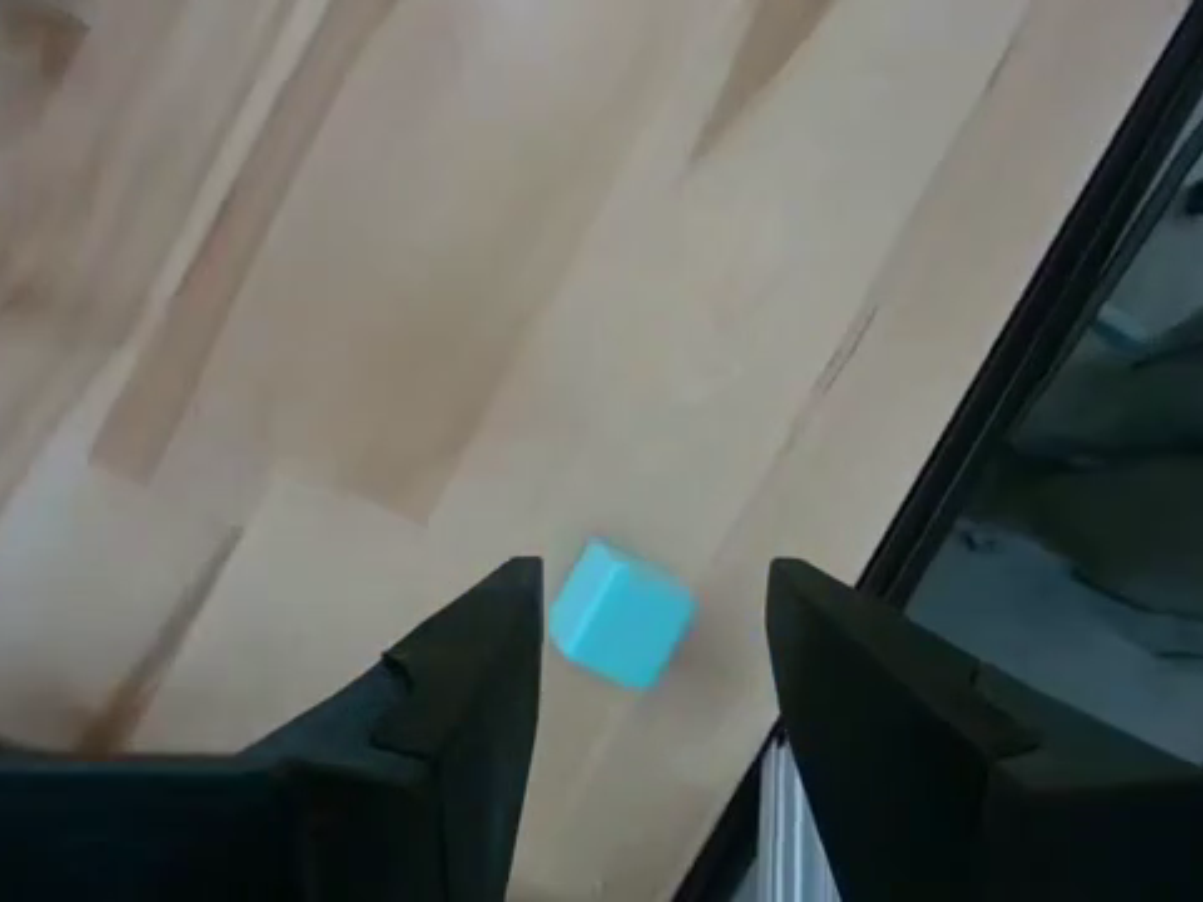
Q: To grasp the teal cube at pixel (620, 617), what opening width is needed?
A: 0.042 metres.
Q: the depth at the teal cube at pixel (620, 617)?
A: 0.250 metres.
